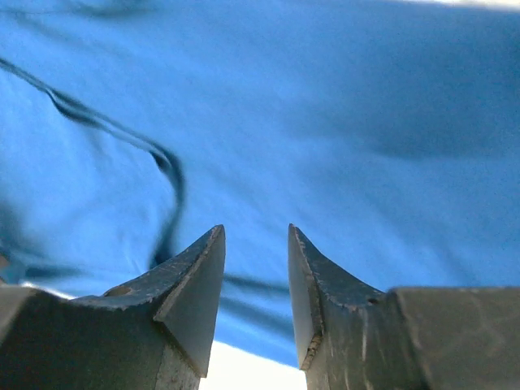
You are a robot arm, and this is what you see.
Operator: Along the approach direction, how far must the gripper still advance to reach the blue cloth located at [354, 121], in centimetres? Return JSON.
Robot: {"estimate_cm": 5.8}
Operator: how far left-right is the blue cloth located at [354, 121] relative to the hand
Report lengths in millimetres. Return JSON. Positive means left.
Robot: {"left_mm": -52}
